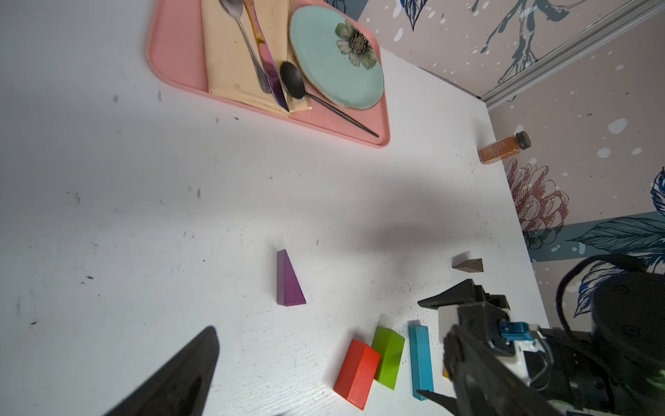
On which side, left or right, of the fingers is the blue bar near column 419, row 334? right
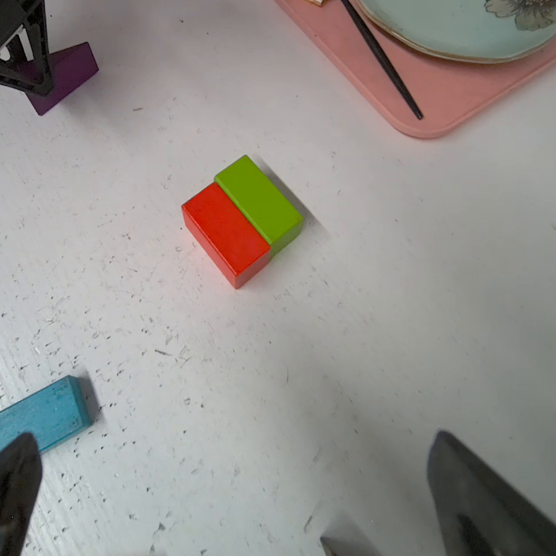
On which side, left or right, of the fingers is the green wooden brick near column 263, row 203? right
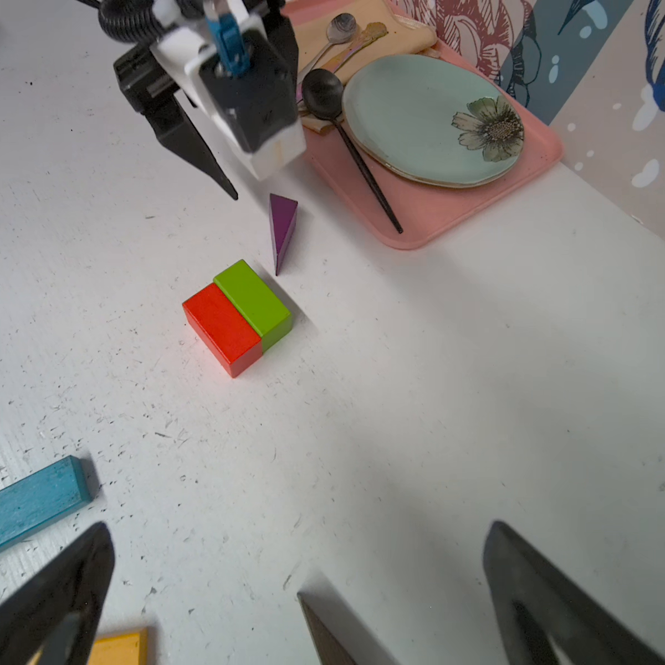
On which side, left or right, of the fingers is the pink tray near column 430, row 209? right
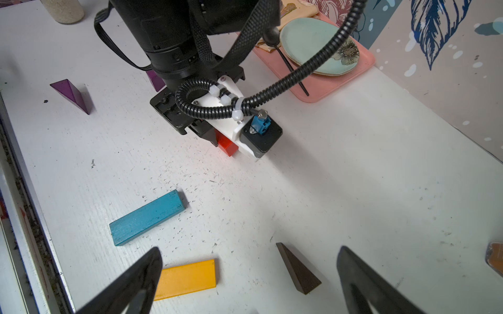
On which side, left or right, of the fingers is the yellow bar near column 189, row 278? left
